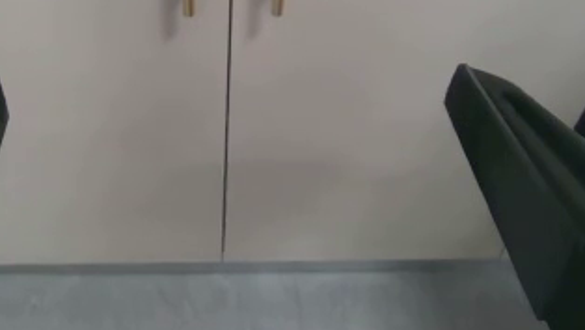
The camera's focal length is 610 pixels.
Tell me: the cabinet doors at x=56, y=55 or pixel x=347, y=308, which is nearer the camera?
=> The cabinet doors at x=56, y=55.
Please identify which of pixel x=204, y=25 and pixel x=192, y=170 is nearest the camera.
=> Pixel x=204, y=25.
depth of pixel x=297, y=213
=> 815 mm.
